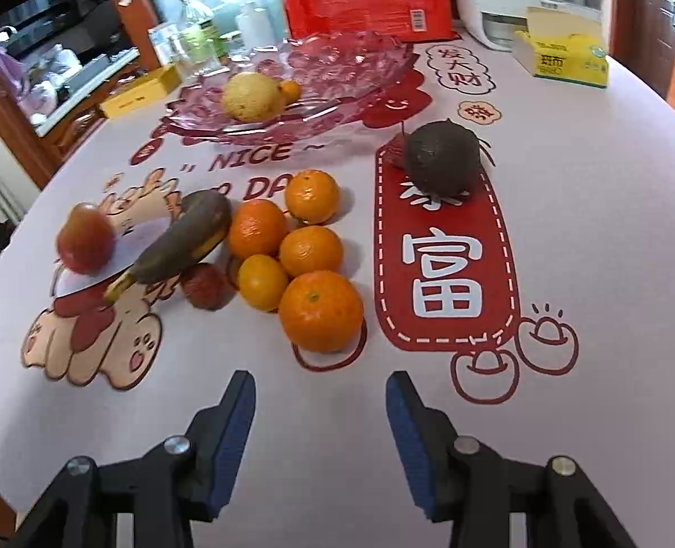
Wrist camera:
Prompt: Of the point at [434, 91] and the point at [583, 337], which lies nearer to the camera? Return JSON.
Response: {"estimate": "point at [583, 337]"}

Prompt: Which one is more distant from the lens: the point at [398, 184] or the point at [331, 366]? Return JSON.
Response: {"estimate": "point at [398, 184]"}

Prompt: Depth estimate for the point at [291, 131], please. Measure in mm. Return JSON.
Response: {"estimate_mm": 260}

Prompt: Tell me how far into the scene the point at [55, 128] sits, measured from the camera. Measure in mm. Return JSON.
Response: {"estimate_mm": 1022}

Prompt: What's the camera's distance to the point at [441, 111]? Measure in mm. Return JSON.
Response: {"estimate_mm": 337}

